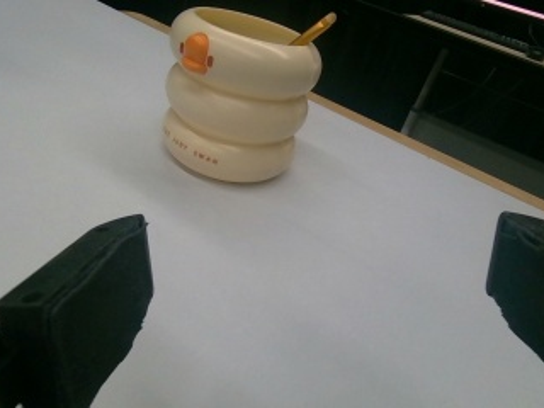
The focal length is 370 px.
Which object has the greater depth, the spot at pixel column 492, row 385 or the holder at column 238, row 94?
Looking at the spot at pixel column 492, row 385 and the holder at column 238, row 94, the one further back is the holder at column 238, row 94.
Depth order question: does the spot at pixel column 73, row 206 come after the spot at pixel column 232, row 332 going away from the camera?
yes
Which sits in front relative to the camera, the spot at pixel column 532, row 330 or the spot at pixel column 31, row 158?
The nearer to the camera, of the spot at pixel column 532, row 330 and the spot at pixel column 31, row 158, is the spot at pixel column 532, row 330.
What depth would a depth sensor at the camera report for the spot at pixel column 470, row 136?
The spot at pixel column 470, row 136 has a depth from the camera of 62.7 inches.
